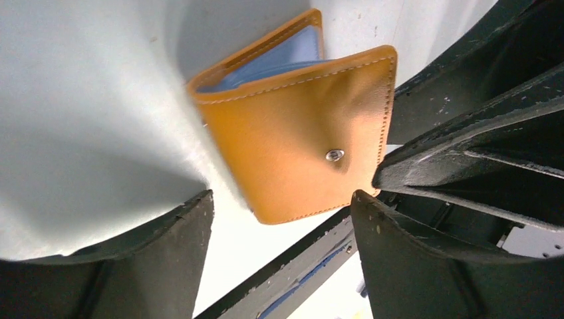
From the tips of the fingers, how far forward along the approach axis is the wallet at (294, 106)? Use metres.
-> 0.007 m
